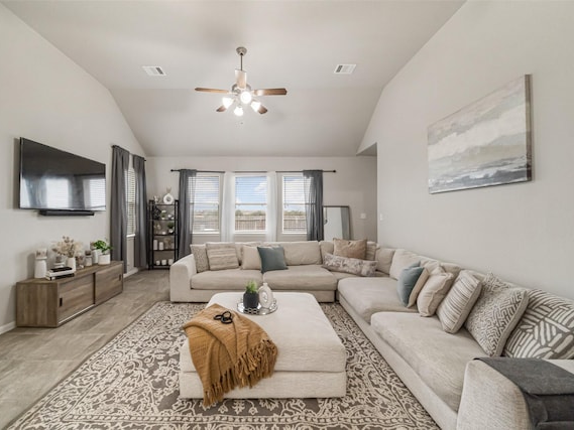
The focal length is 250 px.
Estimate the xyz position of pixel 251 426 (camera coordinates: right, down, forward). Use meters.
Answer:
(-0.21, 1.27, 1.49)

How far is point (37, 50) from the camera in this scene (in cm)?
293

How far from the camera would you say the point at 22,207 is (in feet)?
8.92

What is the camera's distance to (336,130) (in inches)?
210

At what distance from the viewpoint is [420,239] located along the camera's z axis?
10.9ft

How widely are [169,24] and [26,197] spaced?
2520 millimetres

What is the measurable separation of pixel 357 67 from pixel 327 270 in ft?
9.99

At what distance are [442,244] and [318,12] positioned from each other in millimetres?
2842

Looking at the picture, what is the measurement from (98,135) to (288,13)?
359 centimetres

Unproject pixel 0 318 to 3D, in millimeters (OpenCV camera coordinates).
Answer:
(-2979, 1080, 2548)

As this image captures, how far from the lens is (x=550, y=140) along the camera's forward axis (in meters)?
1.77

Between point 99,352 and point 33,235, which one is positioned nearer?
point 99,352

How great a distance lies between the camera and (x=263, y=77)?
12.6 ft

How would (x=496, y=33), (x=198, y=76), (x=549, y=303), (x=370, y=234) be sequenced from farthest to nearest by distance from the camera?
(x=370, y=234) → (x=198, y=76) → (x=496, y=33) → (x=549, y=303)

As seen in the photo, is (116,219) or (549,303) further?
(116,219)

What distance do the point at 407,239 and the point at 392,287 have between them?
1042mm

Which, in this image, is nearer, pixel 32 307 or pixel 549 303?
pixel 549 303

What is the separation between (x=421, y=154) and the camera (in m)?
3.29

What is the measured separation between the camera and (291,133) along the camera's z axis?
5423 mm

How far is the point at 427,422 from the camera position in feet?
5.07

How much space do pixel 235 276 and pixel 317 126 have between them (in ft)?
11.5

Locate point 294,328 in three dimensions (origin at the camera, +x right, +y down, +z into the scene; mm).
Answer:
(53, 867, 1898)

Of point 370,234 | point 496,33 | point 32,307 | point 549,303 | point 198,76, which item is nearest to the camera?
point 549,303
